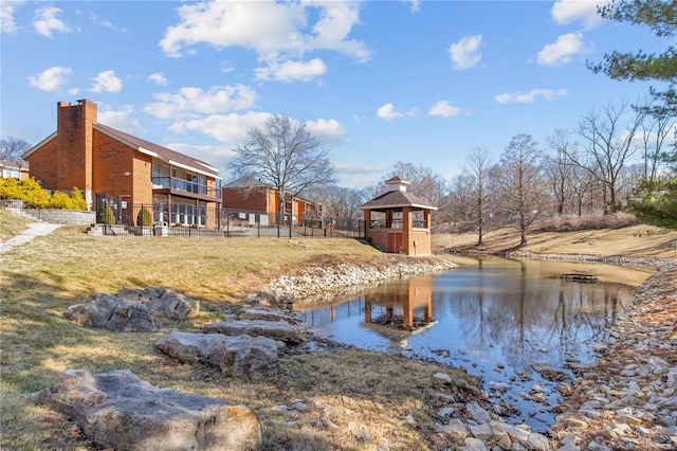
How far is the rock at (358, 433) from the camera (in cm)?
394.9
